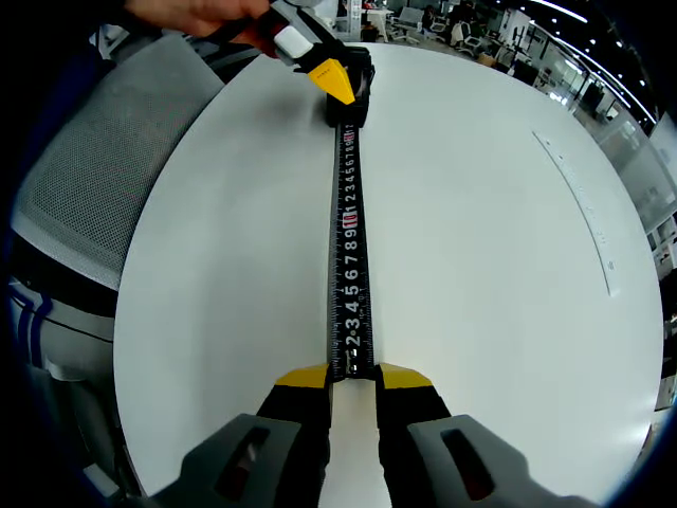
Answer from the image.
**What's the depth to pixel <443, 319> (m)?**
0.138 metres

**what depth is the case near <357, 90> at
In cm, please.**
17.2 centimetres

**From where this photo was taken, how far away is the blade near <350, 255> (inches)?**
5.4 inches

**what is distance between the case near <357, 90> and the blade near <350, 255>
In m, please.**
0.164 metres

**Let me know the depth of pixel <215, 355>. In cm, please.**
12.8 centimetres

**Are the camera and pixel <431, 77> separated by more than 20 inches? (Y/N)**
N

